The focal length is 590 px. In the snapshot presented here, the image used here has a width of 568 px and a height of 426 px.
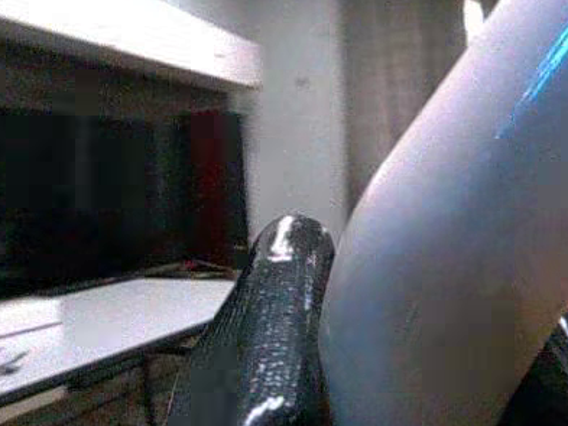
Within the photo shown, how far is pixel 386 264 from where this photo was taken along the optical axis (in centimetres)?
5.8

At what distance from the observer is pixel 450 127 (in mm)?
59

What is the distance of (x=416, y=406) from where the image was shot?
0.06 meters

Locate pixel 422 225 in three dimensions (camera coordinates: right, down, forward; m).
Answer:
(0.014, 0.001, 0.057)

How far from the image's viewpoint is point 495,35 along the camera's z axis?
0.06 meters

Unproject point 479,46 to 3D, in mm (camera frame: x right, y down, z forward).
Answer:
(21, -18, 61)

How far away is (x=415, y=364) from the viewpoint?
0.192ft

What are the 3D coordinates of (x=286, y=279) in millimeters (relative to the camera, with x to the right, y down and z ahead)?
(0, 8, 73)

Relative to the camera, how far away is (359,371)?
0.06m

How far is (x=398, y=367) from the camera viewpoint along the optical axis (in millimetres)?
59

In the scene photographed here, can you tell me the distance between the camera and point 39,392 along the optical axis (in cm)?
93.8

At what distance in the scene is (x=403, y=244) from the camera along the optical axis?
5.7 cm

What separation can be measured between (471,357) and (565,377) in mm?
10
